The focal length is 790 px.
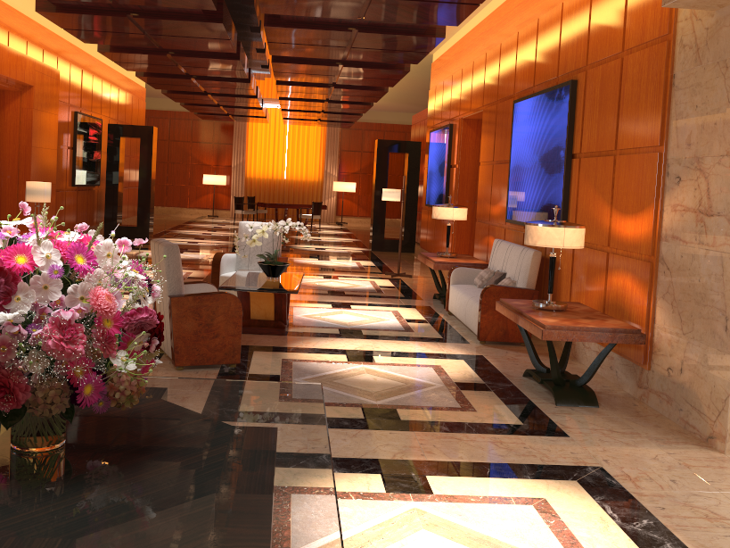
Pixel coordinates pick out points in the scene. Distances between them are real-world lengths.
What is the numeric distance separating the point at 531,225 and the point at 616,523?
108 inches

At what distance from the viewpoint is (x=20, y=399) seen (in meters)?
1.90

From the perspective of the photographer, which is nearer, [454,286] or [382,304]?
[454,286]

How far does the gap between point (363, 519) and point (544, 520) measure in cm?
84

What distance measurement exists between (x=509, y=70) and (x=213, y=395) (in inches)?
316

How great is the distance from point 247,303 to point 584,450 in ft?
12.4

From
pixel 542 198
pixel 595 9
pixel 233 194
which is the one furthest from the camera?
pixel 233 194

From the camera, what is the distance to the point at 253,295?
7531 mm

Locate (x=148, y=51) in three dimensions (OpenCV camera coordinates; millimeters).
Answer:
(-3310, -3395, 11785)

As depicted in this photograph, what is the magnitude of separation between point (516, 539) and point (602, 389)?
9.95 feet

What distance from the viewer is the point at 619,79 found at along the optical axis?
647 centimetres

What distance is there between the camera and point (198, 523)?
68.6 inches

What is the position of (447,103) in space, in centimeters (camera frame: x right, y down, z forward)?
(145, -300, 1377)

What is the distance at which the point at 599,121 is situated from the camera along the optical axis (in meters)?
6.86

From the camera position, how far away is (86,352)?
6.60ft

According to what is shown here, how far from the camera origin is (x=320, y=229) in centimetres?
2374

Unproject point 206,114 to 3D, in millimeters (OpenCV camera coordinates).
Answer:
(-4733, -4742, 23176)

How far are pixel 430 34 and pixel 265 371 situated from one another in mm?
5013

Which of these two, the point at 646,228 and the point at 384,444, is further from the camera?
the point at 646,228

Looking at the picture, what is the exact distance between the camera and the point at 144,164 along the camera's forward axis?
17029mm

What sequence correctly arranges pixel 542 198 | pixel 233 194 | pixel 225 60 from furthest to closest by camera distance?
1. pixel 233 194
2. pixel 225 60
3. pixel 542 198

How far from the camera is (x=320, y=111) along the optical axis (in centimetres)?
2063

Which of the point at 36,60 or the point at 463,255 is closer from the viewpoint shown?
the point at 463,255
